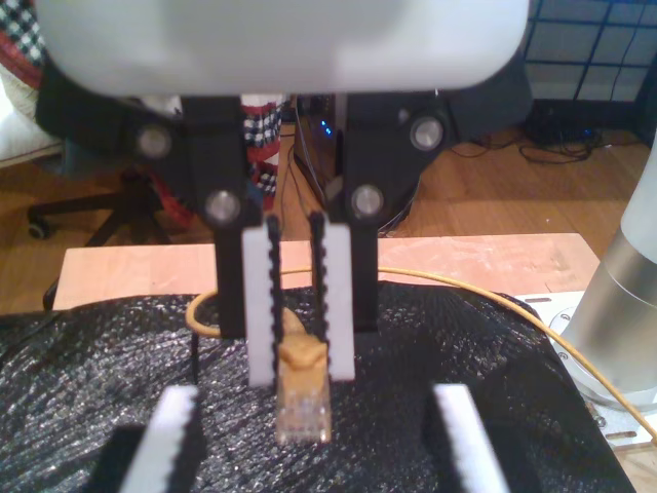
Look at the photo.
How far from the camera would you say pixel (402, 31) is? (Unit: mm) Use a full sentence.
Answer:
The depth of pixel (402, 31) is 92 mm.
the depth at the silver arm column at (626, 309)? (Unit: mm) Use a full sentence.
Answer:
From the lens, the silver arm column at (626, 309) is about 544 mm away.
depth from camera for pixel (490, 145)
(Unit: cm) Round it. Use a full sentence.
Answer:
From the lens, pixel (490, 145) is about 279 cm away.
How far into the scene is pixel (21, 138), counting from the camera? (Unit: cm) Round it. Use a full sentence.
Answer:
Relative to the camera, pixel (21, 138) sits at a depth of 131 cm.
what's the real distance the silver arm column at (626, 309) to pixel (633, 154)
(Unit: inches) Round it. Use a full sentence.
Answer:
Measured point to point, the silver arm column at (626, 309) and pixel (633, 154) are 103 in apart.
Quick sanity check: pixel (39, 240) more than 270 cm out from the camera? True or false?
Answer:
false
